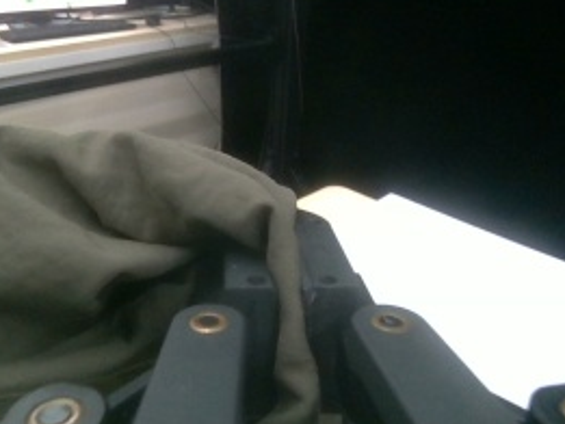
I'd like the distance from the camera to pixel column 20, row 260. Use cm. Tell me briefly. -> About 8.5 centimetres from the camera.
What's the range from the camera to pixel column 295, row 295? Use cm. Tell me briefly. -> About 8.4 centimetres from the camera.
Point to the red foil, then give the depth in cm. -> I can't spot any red foil.
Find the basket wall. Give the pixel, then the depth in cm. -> I can't find the basket wall in this picture.
At which pixel can you see the cloth, and how far away, in cm? -> column 16, row 273, 8.4 centimetres
